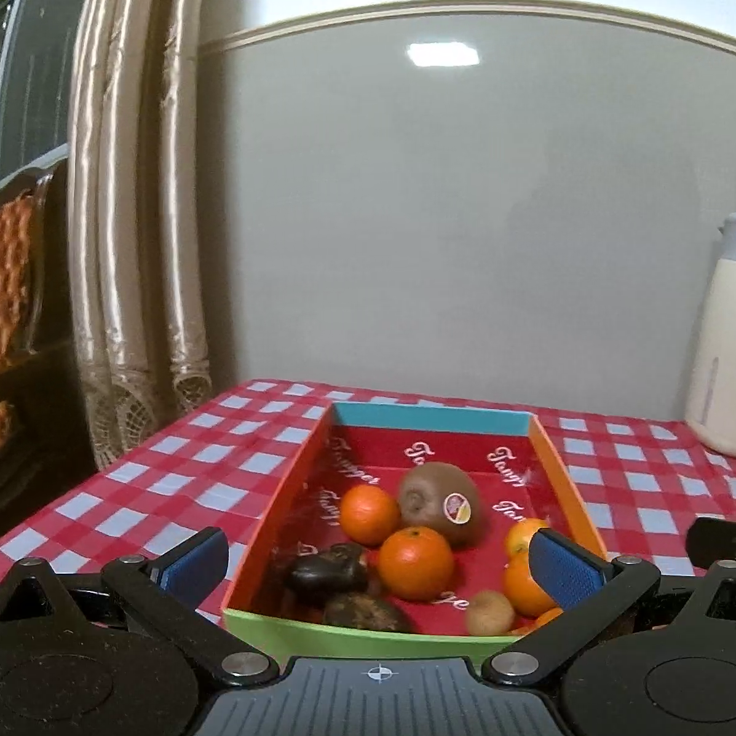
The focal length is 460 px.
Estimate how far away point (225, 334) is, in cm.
66.5
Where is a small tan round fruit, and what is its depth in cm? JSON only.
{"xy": [488, 613], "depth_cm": 20.5}
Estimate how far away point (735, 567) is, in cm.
7.8
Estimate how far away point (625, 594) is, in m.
0.077
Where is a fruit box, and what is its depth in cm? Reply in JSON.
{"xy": [358, 443], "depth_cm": 37.3}
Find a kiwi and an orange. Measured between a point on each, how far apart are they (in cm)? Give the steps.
Kiwi: at (436, 496), depth ≈ 26.3 cm
Orange: at (416, 563), depth ≈ 22.7 cm
Difference in the image plane ≈ 3.2 cm
Depth difference = 26.3 − 22.7 = 3.6 cm
Total distance = √(difference in the image plane² + depth difference²) = √(3.2² + 3.6²) = 4.8 cm
